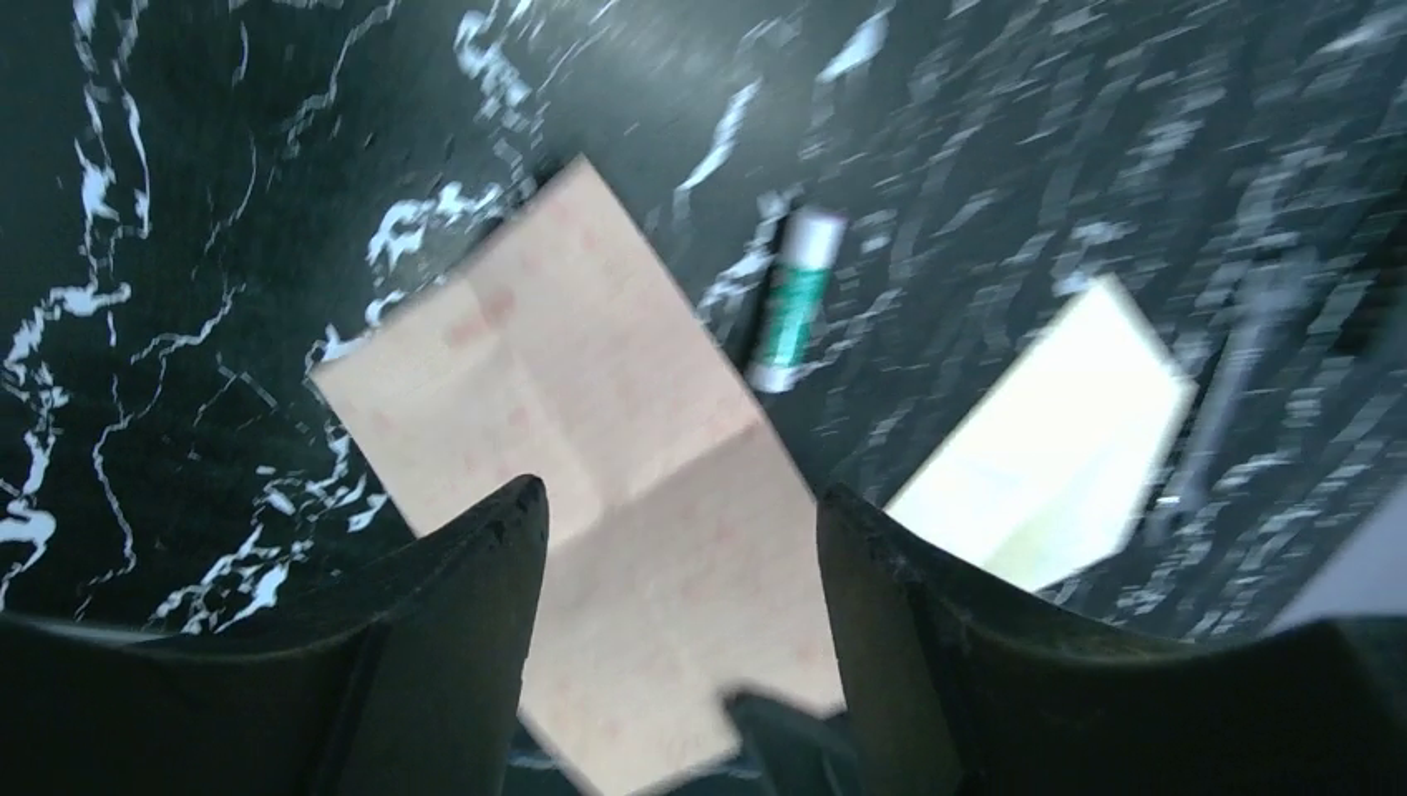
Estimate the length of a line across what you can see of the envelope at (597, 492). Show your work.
True size ≈ 18.8 cm
Opposite edges: (459, 270), (723, 693)
Apparent size = √((723 − 459)² + (693 − 270)²) = 499 px
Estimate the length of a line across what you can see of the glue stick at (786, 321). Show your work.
True size ≈ 8.5 cm
Opposite edges: (765, 391), (821, 209)
Apparent size = √((821 − 765)² + (391 − 209)²) = 190 px
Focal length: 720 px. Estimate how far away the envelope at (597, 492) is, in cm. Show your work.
Depth = focal length × true size ÷ apparent size = 720 × 18.8 ÷ 499 = 27.1 cm
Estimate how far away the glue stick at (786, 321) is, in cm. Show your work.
Depth = focal length × true size ÷ apparent size = 720 × 8.5 ÷ 190 = 32.2 cm
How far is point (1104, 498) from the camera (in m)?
0.47
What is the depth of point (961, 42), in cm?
30.4
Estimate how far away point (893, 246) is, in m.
0.34
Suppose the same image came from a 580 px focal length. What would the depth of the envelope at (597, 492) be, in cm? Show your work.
Depth = focal length × true size ÷ apparent size = 580 × 18.8 ÷ 499 = 21.9 cm
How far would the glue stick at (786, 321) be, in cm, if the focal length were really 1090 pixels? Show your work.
Depth = focal length × true size ÷ apparent size = 1090 × 8.5 ÷ 190 = 48.8 cm
